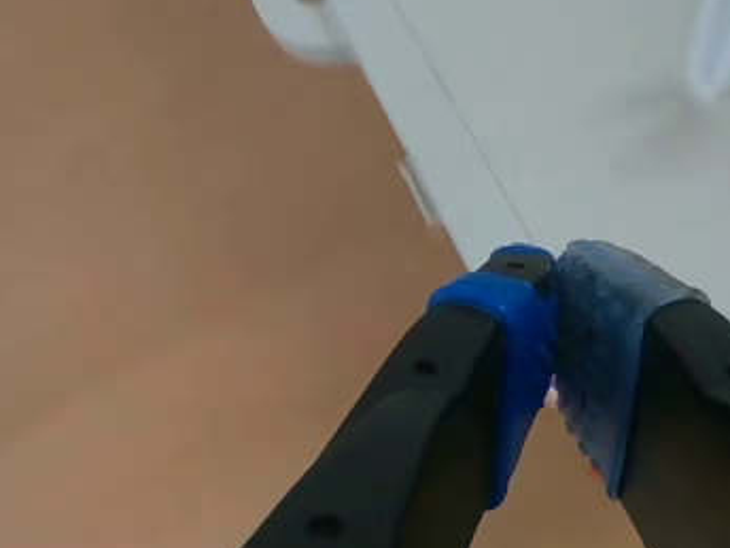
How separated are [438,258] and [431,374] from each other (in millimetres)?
428

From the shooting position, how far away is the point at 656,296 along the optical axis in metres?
0.10

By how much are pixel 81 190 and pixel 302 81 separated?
17.3 centimetres

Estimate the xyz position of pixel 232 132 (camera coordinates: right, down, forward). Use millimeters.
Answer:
(-90, -98, 594)

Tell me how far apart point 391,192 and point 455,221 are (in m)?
0.27

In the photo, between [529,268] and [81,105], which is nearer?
[529,268]

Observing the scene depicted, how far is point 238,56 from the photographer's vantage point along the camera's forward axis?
613 millimetres

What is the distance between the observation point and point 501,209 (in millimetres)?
267

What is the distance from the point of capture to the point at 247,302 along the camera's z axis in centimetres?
55.1

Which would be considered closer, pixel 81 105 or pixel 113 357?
pixel 113 357

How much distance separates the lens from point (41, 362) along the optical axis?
1.906ft

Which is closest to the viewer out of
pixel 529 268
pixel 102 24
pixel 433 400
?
pixel 433 400

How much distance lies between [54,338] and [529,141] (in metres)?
0.41

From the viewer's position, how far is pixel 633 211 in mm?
257

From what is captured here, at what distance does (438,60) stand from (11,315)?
0.42m

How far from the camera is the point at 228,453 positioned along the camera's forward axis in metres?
0.52

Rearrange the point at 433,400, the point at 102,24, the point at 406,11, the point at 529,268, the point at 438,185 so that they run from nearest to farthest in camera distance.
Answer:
the point at 433,400, the point at 529,268, the point at 438,185, the point at 406,11, the point at 102,24

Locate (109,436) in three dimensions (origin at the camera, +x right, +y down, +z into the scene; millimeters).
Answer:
(-158, 101, 551)

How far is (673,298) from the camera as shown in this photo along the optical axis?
102 millimetres

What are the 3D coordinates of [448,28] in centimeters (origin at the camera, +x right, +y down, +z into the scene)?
(3.0, -8.8, 29.5)

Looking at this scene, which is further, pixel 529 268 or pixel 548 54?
pixel 548 54

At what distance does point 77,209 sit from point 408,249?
0.24 m

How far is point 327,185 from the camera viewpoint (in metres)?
0.56
